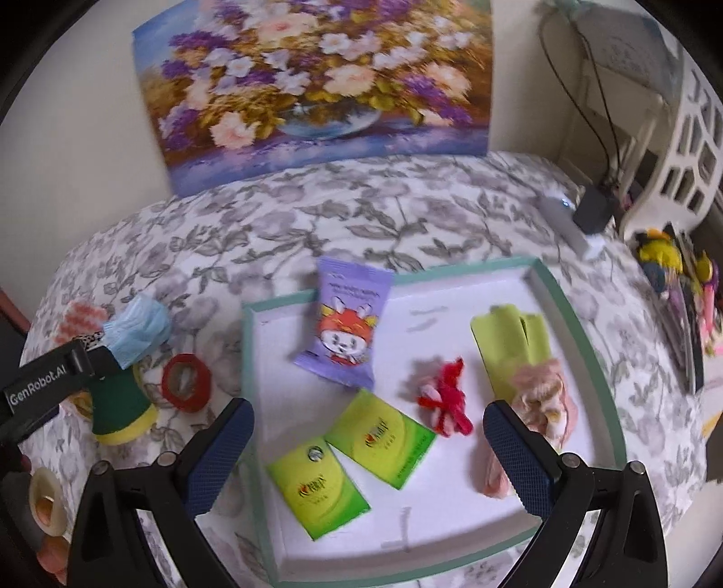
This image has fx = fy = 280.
Query: Determine whether the purple packet or the surface at (158, 159) is closer to the camera. Use a full sentence.
Result: Depth-wise, of the purple packet and the surface at (158, 159), the nearer is the purple packet.
Query: Point to the red-and-white yarn bow, then give the depth in meters.
Result: (445, 398), 0.186 m
Query: How far apart are the surface at (284, 142) and the folded lime cloth @ (511, 344) in real space, point to point in meters? Use a full sentence.
Result: The surface at (284, 142) and the folded lime cloth @ (511, 344) are 0.439 m apart.
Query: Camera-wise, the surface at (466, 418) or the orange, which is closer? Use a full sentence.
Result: I can't answer that: there isn't an orange in the photo.
Query: What's the difference between how far the surface at (431, 306) is and how far the pink scrunchie @ (542, 394) is from the camera in meters? Use a full sentence.
Result: The extra depth of the surface at (431, 306) over the pink scrunchie @ (542, 394) is 0.097 m.
